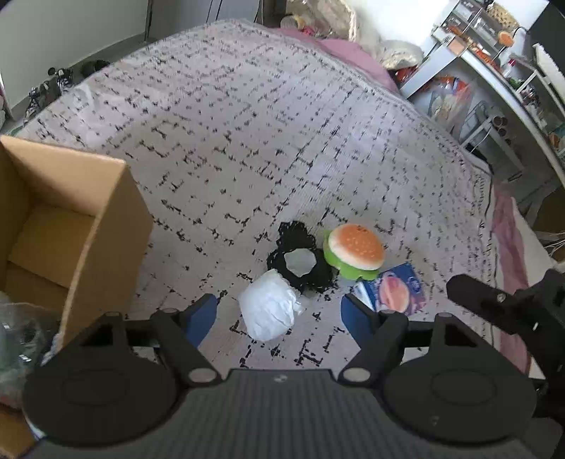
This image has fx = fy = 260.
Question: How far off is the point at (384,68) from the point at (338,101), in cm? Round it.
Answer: The distance is about 34cm.

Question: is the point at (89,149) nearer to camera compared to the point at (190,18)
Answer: Yes.

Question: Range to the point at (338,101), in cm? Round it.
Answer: It's about 39cm away.

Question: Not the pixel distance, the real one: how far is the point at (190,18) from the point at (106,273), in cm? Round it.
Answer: Looks like 140cm.

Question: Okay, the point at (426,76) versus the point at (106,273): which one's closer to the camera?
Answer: I'd say the point at (106,273).

